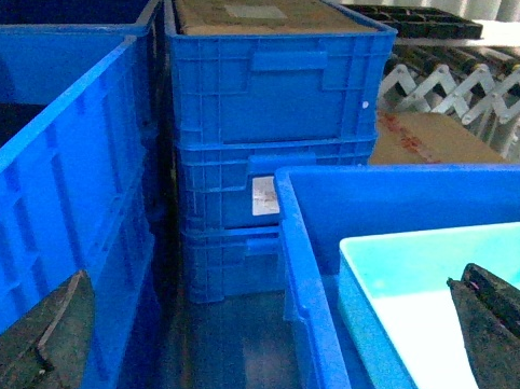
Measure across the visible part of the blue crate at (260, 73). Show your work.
True size: about 30.4 cm
Endpoints: (172, 70), (381, 79)
Apparent size = sqrt((381 - 172)^2 + (79 - 70)^2) = 209 px
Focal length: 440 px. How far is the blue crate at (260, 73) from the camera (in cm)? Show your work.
Distance = focal length * true size / apparent size = 440 * 30.4 / 209 = 64.0 cm
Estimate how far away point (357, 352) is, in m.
0.499
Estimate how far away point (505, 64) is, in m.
1.194
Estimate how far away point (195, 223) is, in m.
0.707
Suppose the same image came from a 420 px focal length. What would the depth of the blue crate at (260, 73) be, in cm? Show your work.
Distance = focal length * true size / apparent size = 420 * 30.4 / 209 = 61.1 cm
